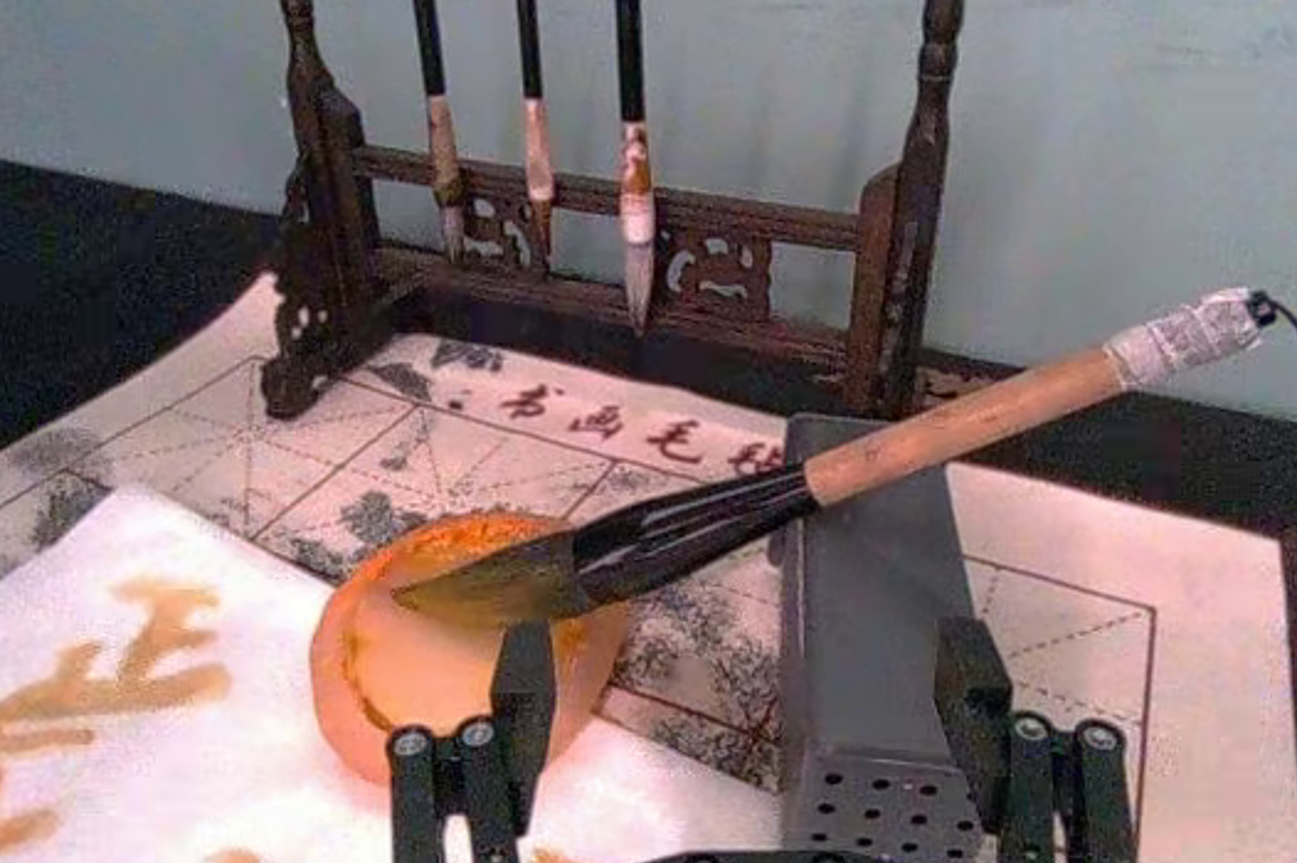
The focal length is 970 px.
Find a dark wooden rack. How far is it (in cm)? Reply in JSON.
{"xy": [348, 282], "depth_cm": 43.4}
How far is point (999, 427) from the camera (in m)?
0.23
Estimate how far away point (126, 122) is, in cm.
66.2
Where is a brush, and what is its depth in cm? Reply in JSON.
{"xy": [644, 546], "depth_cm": 25.6}
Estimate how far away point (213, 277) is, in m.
0.55
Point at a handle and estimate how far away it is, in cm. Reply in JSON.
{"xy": [1204, 331], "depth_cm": 21.5}
